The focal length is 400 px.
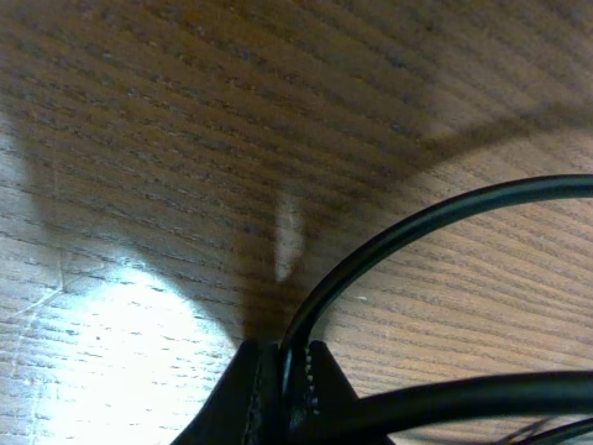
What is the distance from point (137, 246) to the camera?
0.074m

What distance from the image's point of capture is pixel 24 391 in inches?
3.44

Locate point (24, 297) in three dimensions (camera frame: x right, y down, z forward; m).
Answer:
(-0.052, 0.014, 0.075)

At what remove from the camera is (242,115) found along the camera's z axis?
66 mm

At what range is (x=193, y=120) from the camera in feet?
0.212

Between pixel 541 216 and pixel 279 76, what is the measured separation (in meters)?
0.071

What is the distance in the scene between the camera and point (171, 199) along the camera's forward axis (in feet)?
0.232

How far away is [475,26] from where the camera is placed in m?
0.067

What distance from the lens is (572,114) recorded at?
0.267 ft

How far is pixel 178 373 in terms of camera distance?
9.6cm

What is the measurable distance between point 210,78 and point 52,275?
0.047 meters

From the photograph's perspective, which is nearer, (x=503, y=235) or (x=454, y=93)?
(x=454, y=93)

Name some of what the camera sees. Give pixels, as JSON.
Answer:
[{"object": "black cable", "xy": [468, 204]}]

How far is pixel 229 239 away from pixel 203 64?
0.033 m

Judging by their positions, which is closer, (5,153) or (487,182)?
(5,153)

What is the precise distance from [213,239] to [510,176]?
6.4 cm

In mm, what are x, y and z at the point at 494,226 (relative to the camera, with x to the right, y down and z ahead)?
(46, 1, 93)
